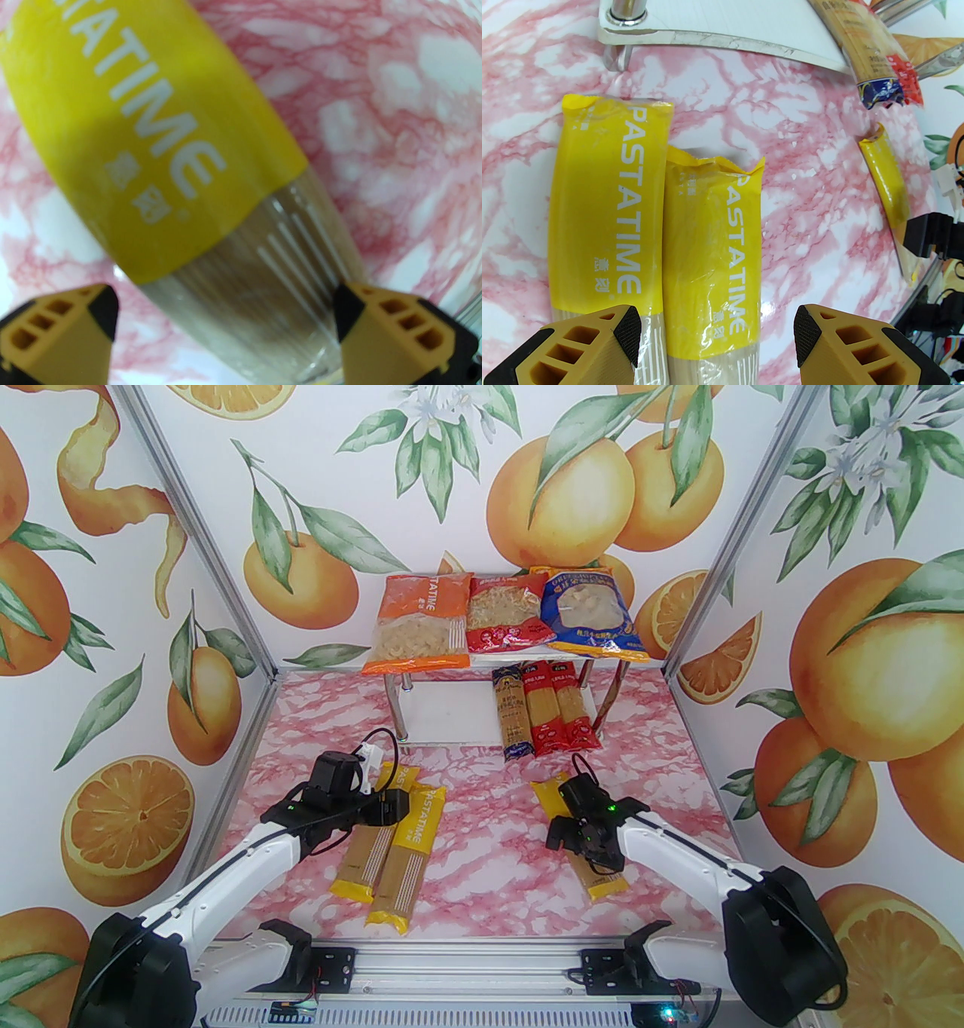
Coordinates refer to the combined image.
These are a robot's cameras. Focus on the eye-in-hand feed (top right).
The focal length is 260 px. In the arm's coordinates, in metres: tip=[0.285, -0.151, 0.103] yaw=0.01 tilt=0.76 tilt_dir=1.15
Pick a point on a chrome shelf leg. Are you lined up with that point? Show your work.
Chrome shelf leg: at (617, 56)
Going straight down, the gripper lands at: (660, 284)
Gap right in the picture ≈ -0.048 m
Gap up in the picture ≈ 0.171 m
Picture right, in the arm's axes = (cos(yaw), sin(yaw)) = (cos(0.01), sin(0.01)) = (1.000, 0.010)
Picture up, in the arm's axes = (-sin(yaw), cos(yaw)) = (-0.010, 1.000)
Move = gap right · picture right + gap up · picture up = -0.048 · (1.000, 0.010) + 0.171 · (-0.010, 1.000) = (-0.050, 0.171) m
Goal = tip + move = (0.285, -0.151) + (-0.050, 0.171) = (0.235, 0.020) m
Length of the move = √((-0.050)² + 0.171²) = 0.178 m
Lined up (within 0.02 m)? 0.178 ≥ 0.02, so no
